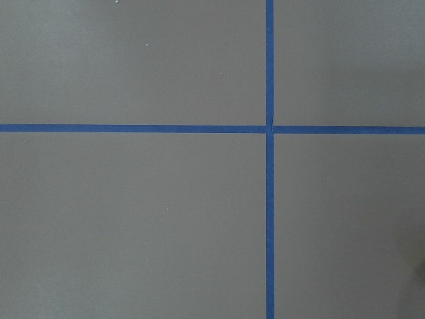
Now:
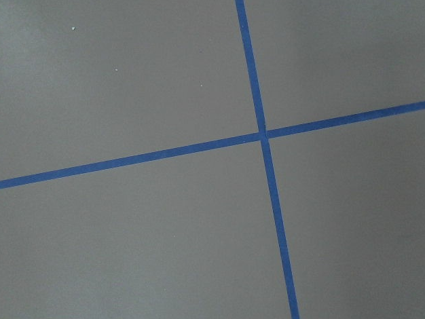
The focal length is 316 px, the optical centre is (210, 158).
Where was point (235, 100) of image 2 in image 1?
[249, 92]
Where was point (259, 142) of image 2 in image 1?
[264, 134]
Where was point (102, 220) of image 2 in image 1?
[101, 180]
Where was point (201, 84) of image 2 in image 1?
[221, 72]
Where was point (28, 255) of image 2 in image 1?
[22, 200]
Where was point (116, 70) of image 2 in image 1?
[146, 45]
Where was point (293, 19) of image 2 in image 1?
[315, 31]
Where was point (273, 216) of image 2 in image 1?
[265, 208]
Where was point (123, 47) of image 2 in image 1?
[158, 26]
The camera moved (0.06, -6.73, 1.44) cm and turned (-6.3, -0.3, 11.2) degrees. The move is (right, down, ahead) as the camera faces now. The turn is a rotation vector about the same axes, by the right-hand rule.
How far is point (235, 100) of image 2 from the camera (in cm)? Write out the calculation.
Match in image 1: (249, 92)
Lens distortion: small
With the camera's turn undone = (249, 92) rotated by (6.3, 0.3, -11.2) degrees = (234, 48)
Shift in y = 48 − 100 = -52 px
Pixels from centre = 48 − 158 = -110 px
Depth = (focal length × move down − pixels from centre × move ahead) ÷ shift = (316 × (-6.73) − (-110) × 1.44) ÷ (-52) = (-2126.68 − (-158.4)) ÷ (-52) = -1968.28 ÷ (-52) = 37.9 cm
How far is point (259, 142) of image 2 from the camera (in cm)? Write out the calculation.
Match in image 1: (264, 134)
Lens distortion: small
With the camera's turn undone = (264, 134) rotated by (6.3, 0.3, -11.2) degrees = (257, 88)
Shift in y = 88 − 142 = -54 px
Pixels from centre = 88 − 158 = -70 px
Depth = (focal length × move down − pixels from centre × move ahead) ÷ shift = (316 × (-6.73) − (-70) × 1.44) ÷ (-54) = (-2126.68 − (-100.8)) ÷ (-54) = -2025.88 ÷ (-54) = 37.5 cm
